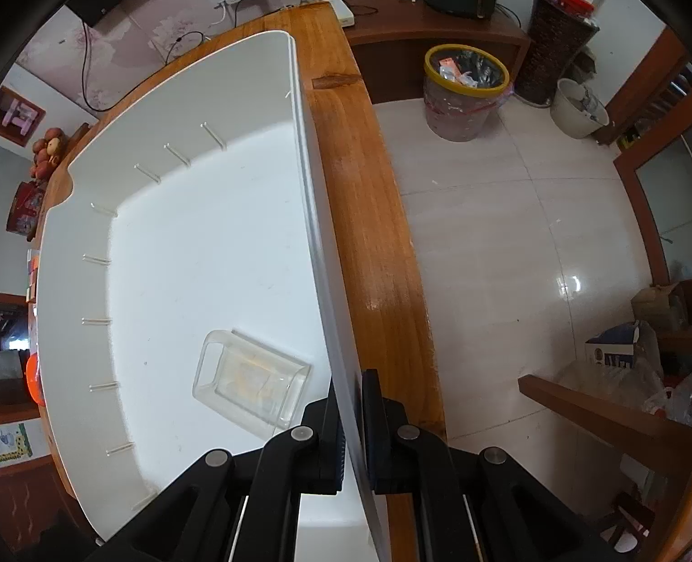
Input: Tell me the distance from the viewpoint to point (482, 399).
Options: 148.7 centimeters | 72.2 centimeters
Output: 72.2 centimeters
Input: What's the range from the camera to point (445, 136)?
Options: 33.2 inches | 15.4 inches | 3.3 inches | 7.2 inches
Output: 33.2 inches
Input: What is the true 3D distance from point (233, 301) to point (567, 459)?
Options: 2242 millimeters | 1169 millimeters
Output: 1169 millimeters
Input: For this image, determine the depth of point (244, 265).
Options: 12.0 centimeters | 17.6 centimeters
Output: 17.6 centimeters
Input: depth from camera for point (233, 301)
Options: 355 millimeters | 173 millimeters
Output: 173 millimeters
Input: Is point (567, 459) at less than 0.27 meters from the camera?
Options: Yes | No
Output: No
